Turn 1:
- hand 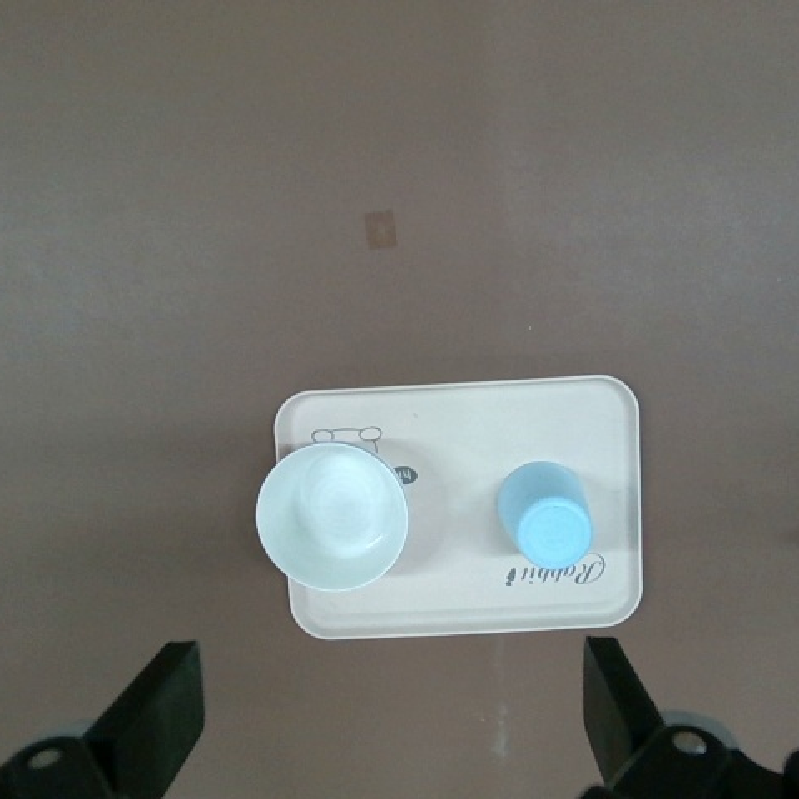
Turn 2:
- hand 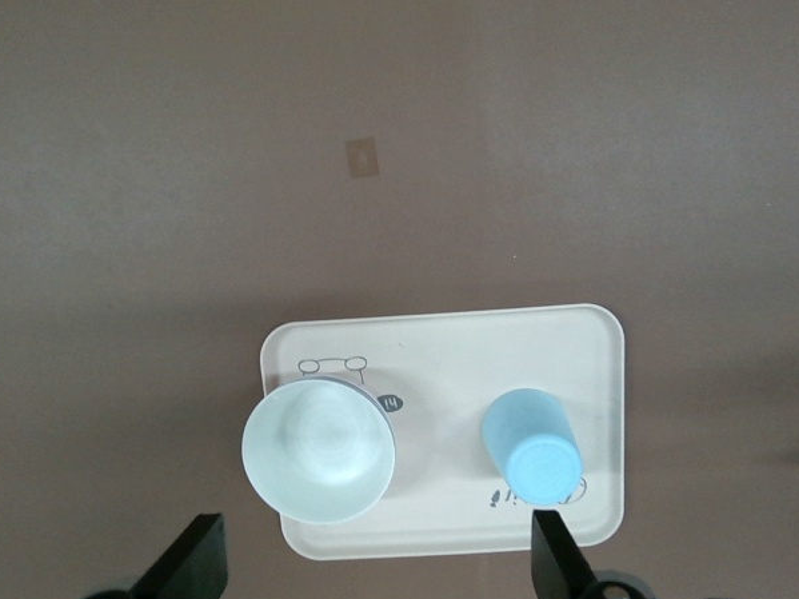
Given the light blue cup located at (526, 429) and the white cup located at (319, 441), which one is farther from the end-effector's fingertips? the white cup
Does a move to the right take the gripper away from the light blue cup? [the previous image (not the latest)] no
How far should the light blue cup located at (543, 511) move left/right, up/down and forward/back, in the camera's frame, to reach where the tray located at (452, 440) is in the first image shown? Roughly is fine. left by 65mm; up by 48mm; forward by 80mm
